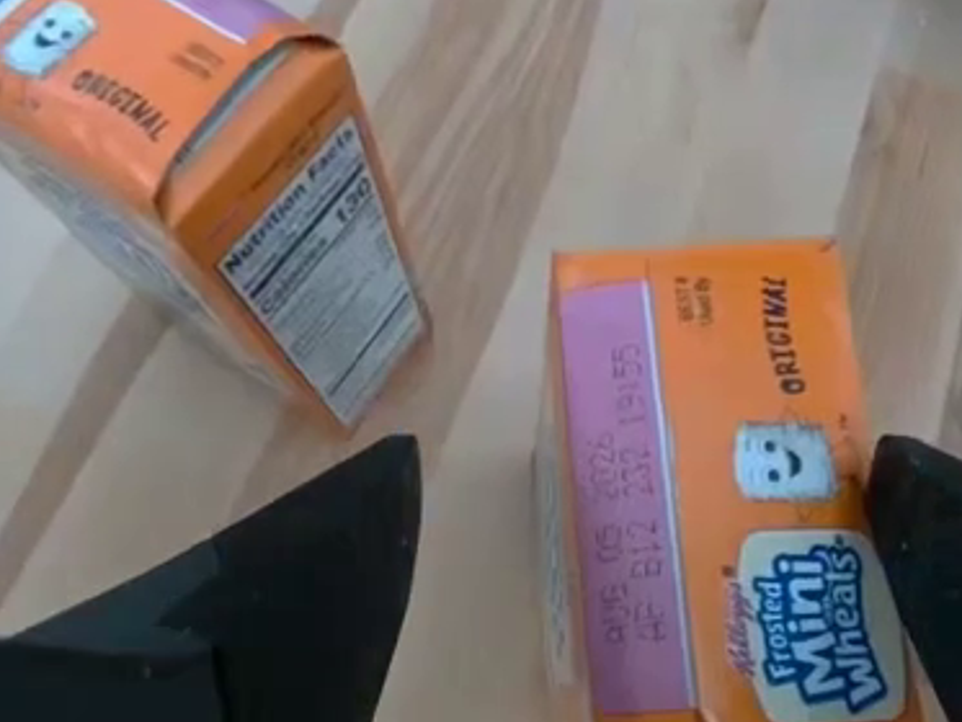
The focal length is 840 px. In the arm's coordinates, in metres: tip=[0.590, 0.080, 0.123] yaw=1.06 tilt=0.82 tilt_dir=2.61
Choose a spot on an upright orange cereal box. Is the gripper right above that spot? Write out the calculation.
Upright orange cereal box: pixel (731, 519)
Spot straight below the gripper: (648, 472)
Error right in the picture ≈ 0.011 m
Error up in the picture ≈ -0.007 m
Picture right, in the arm's axes = (cos(yaw), sin(yaw)) = (cos(1.06), sin(1.06)) = (0.489, 0.872)
Picture up, in the arm's axes = (-sin(yaw), cos(yaw)) = (-0.872, 0.489)
Move = error right × picture right + error up × picture up = 0.011 × (0.489, 0.872) + (-0.007) × (-0.872, 0.489) = (0.011, 0.006) m
New position = tip + move = (0.590, 0.080) + (0.011, 0.006) = (0.601, 0.086) m
Distance to move = √(0.011² + 0.006²) = 0.013 m
Lined up (within 0.02 m)? 0.013 < 0.02, so yes
